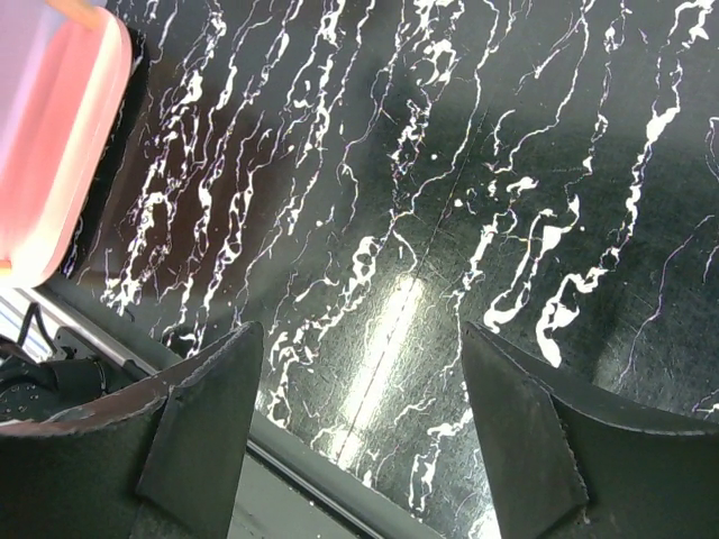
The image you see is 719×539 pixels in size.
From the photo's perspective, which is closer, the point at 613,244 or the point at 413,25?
the point at 613,244

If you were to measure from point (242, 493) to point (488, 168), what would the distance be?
1.256 feet

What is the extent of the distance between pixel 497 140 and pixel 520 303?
0.137 meters

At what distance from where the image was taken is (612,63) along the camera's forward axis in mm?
335

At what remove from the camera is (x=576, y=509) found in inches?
2.78

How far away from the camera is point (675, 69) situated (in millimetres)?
317

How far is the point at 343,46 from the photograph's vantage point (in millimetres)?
442

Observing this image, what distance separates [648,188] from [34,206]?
707 mm

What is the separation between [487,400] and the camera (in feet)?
0.396

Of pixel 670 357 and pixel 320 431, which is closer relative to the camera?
pixel 670 357

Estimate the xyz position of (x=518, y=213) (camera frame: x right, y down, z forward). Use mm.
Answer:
(124, -49, 353)

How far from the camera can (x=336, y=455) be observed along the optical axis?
396 mm

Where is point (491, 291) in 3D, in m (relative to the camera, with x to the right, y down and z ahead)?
(0.103, 0.014, 0.355)

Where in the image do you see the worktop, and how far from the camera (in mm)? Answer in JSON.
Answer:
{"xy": [449, 167], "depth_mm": 381}

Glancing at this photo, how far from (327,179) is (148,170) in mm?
260

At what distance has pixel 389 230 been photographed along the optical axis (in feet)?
1.307

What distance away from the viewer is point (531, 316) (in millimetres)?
340

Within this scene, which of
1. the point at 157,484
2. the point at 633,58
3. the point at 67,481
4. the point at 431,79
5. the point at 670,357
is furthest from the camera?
the point at 431,79
